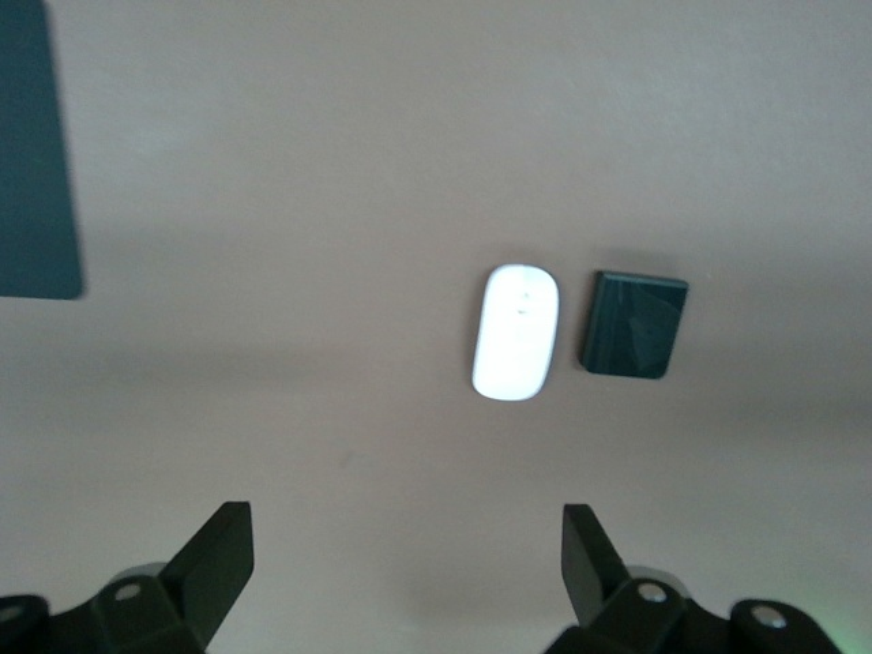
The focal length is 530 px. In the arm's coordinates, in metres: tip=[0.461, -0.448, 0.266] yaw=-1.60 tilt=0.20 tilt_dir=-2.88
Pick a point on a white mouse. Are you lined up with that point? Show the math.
White mouse: at (519, 307)
Where the gripper would land: (407, 318)
Gap right in the picture ≈ 0.087 m
Gap up in the picture ≈ 0.012 m
Picture right, in the arm's axes = (cos(yaw), sin(yaw)) = (cos(-1.60), sin(-1.60)) = (-0.029, -1.000)
Picture up, in the arm's axes = (-sin(yaw), cos(yaw)) = (1.000, -0.029)
Move = gap right · picture right + gap up · picture up = 0.087 · (-0.029, -1.000) + 0.012 · (1.000, -0.029) = (0.009, -0.087) m
New position = tip + move = (0.461, -0.448) + (0.009, -0.087) = (0.470, -0.535) m
Distance to move = √(0.009² + (-0.087)²) = 0.087 m
Lined up (within 0.02 m)? 0.087 ≥ 0.02, so no
